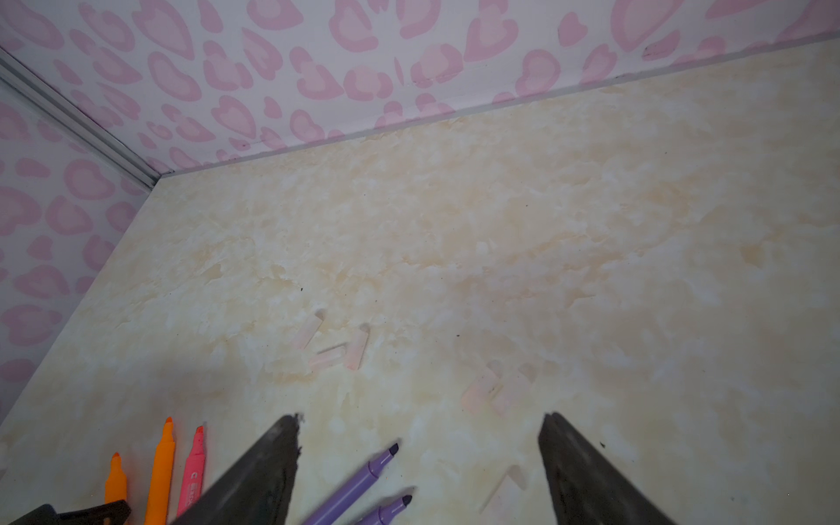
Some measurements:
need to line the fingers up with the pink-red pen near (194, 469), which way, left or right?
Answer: left
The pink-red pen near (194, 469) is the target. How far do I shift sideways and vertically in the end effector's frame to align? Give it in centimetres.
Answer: left: 21.2, down: 20.3
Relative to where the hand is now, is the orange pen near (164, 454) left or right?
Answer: left
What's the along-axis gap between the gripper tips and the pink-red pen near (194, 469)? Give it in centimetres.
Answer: 10.9
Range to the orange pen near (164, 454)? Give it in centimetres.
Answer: 29.7
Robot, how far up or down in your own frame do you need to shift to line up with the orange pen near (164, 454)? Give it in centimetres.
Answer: down: 20.7
